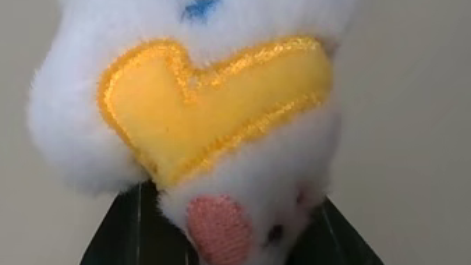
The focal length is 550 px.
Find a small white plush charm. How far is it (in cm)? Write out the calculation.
Location: (191, 43)
Endpoints: (41, 66), (330, 165)
Apparent span = √((330 - 41)² + (165 - 66)²) = 305 px
True span ≈ 4.2 cm
Depth = focal length · true span / apparent span = 550 · 4.2 / 305 = 7.6 cm
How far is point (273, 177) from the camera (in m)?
0.065
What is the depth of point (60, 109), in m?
0.074
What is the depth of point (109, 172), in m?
0.073
